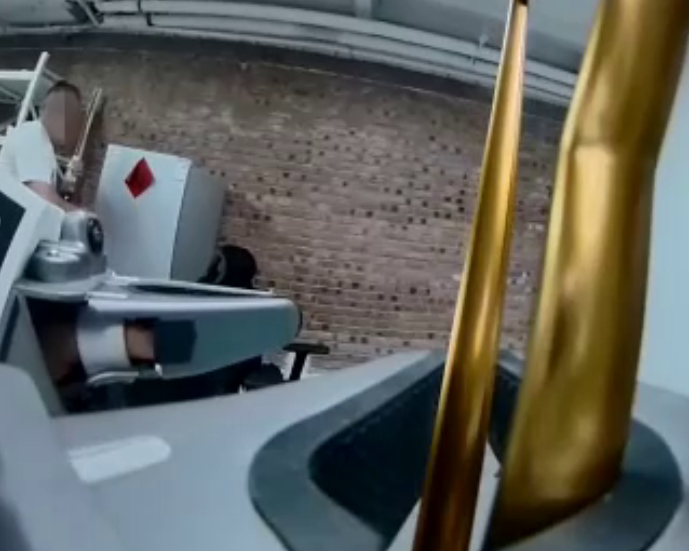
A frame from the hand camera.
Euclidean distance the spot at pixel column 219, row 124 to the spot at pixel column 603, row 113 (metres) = 2.4
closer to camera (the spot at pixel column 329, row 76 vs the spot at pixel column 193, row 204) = spot at pixel column 193, row 204
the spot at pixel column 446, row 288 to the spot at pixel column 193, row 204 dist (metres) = 1.5
